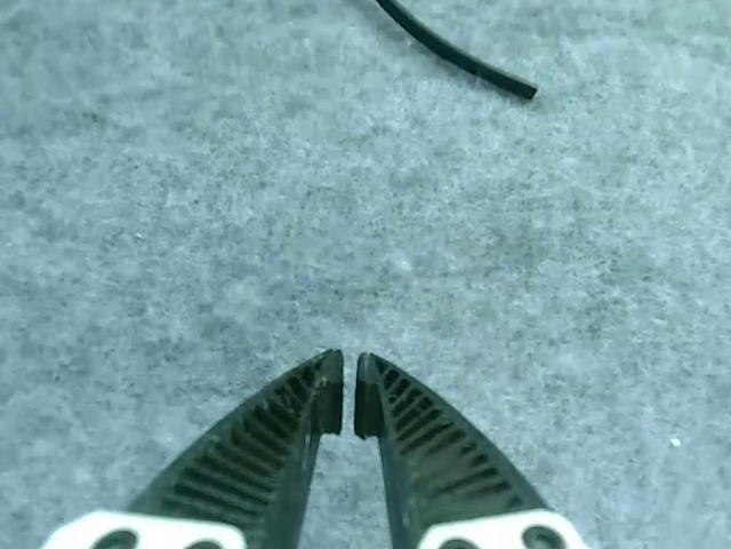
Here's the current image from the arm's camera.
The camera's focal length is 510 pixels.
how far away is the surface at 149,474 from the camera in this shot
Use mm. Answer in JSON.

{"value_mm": 133}

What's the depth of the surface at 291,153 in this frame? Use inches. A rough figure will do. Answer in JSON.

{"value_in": 6}

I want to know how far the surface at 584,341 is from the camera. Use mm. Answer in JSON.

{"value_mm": 146}

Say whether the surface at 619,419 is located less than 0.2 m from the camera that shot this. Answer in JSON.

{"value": true}

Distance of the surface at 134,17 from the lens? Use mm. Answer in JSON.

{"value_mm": 148}

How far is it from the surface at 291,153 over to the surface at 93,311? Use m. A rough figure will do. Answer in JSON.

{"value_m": 0.07}

